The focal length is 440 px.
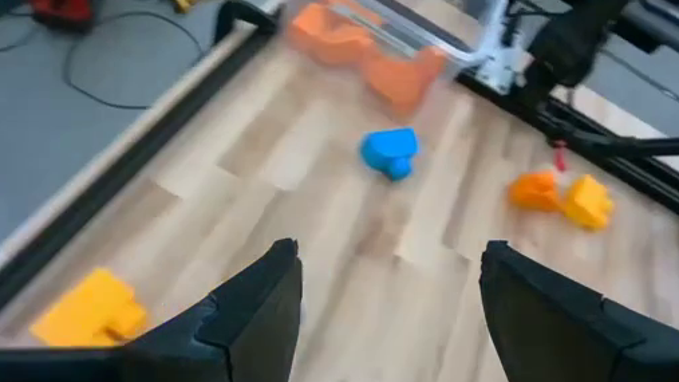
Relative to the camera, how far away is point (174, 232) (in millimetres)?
424

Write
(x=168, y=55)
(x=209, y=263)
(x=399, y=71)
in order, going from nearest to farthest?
(x=209, y=263)
(x=399, y=71)
(x=168, y=55)

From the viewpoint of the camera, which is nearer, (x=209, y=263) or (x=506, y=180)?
(x=209, y=263)

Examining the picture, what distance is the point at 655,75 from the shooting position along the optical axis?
252.2 centimetres

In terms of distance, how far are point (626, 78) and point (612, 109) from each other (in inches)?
84.10

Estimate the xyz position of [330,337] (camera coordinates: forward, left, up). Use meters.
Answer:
(0.419, 0.009, -0.140)

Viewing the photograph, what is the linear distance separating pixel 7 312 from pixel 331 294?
0.272 meters

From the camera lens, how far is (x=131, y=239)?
1.344ft

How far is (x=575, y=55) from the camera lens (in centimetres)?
53.9

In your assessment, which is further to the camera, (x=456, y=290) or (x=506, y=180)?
(x=506, y=180)

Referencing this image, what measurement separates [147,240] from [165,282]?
0.146 ft

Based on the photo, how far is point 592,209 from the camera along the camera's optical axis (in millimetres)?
573

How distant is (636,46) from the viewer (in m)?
0.937

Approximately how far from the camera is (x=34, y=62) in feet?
4.619

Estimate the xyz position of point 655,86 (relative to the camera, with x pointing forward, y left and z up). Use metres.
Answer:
(2.484, -1.878, 0.620)

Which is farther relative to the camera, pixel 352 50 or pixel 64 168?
pixel 64 168

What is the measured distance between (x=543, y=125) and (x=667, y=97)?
249.3 centimetres

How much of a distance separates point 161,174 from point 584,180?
21.68 inches

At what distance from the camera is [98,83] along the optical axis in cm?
143.9

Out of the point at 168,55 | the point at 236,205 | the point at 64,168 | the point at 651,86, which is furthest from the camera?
the point at 651,86

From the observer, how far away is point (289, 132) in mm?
524

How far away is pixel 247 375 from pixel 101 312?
1.093 feet

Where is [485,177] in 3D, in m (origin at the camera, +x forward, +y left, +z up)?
(0.582, -0.198, 0.018)
